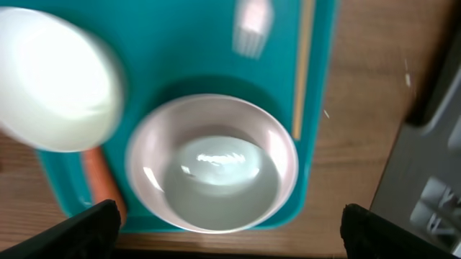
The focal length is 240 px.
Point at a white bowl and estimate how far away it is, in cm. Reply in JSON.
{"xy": [200, 116], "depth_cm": 24.5}
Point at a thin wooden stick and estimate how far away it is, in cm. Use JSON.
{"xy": [306, 19], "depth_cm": 20.8}
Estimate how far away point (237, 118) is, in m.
0.245
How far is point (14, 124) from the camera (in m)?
0.207
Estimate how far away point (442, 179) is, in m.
0.219
